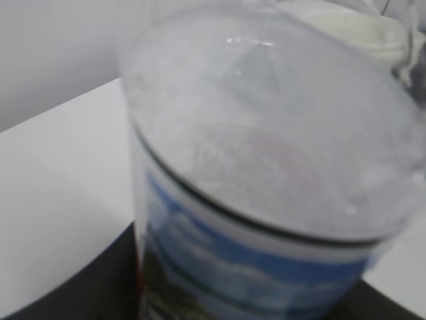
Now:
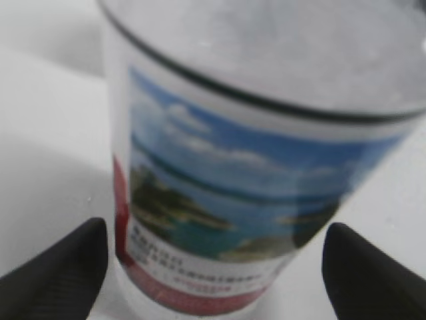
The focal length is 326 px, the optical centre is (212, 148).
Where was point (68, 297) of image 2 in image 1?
on the gripper
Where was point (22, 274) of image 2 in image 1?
on the gripper
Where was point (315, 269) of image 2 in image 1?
out of view
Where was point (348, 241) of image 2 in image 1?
on the gripper
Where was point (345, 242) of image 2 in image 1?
on the gripper
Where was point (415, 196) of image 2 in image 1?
out of view
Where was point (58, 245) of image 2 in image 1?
on the gripper
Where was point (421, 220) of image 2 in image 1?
out of view
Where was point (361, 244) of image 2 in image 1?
on the gripper
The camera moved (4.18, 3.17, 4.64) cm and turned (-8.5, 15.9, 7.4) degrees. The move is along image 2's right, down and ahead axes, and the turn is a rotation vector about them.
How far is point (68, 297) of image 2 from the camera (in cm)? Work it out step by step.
In image 1: it moves with the camera, so can't triangulate
Depth by eye ≈ 9.1 cm
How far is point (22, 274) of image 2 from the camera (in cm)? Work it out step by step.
In image 1: it moves with the camera, so can't triangulate
Depth by eye ≈ 8.1 cm
